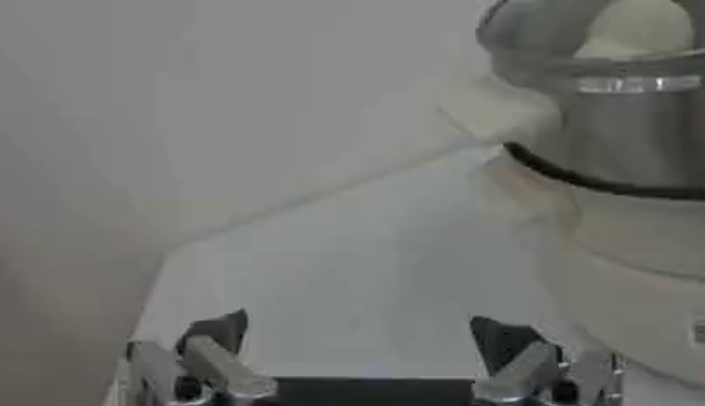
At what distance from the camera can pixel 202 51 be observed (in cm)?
68.3

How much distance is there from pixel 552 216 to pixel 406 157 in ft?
1.43

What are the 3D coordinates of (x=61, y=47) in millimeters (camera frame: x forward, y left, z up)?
(674, 352, 187)

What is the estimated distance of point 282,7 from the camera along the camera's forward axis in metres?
0.66

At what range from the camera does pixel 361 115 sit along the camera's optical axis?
2.391 ft

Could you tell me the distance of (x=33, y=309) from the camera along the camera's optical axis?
856 mm

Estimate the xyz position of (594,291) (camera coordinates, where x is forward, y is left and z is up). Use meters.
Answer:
(0.360, -0.149, -0.054)

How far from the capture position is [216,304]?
64.3 centimetres

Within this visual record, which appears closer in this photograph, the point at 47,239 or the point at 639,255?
the point at 639,255

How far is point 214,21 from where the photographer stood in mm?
666

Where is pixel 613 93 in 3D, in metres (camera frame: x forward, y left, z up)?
(0.262, -0.118, 0.050)

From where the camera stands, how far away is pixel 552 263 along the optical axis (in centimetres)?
39.2

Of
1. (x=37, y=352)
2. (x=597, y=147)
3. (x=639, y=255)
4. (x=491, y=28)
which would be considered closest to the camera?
(x=597, y=147)

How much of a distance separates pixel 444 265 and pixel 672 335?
247 millimetres

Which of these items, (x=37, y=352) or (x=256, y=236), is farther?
(x=37, y=352)

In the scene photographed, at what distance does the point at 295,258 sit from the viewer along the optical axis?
663mm

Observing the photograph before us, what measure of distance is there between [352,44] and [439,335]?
368mm

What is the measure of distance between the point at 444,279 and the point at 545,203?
0.23 meters

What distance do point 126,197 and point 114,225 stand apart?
0.05m

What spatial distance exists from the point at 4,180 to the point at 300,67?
43.1 centimetres

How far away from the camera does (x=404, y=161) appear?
0.76 m

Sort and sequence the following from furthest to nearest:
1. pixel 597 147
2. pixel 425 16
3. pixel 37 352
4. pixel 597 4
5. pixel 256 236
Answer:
pixel 37 352 > pixel 256 236 > pixel 425 16 > pixel 597 4 > pixel 597 147
